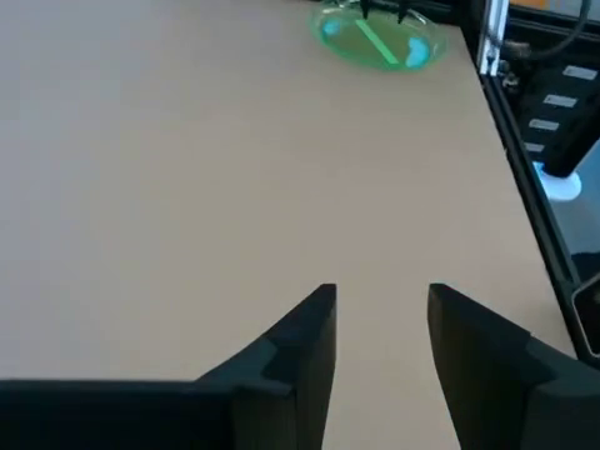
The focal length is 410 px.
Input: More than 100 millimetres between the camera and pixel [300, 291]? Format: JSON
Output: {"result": true}
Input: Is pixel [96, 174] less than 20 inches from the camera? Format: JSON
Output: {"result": true}
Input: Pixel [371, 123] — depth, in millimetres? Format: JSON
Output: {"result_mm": 358}
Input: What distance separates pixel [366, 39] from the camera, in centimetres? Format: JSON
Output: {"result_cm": 45}
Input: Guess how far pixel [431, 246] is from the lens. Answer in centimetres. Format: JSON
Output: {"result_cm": 27}
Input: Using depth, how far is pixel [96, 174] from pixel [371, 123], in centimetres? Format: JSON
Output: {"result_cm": 22}
